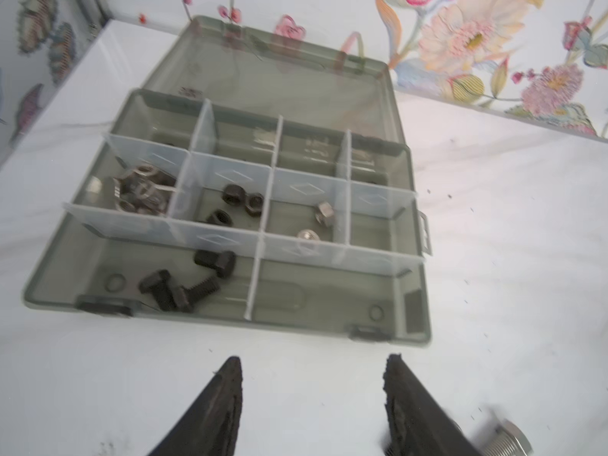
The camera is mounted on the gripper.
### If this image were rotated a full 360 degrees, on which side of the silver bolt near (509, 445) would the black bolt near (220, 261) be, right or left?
left

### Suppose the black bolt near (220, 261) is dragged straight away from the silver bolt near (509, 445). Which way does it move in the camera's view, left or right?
left

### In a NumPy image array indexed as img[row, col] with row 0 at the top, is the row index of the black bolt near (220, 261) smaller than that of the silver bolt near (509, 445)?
yes

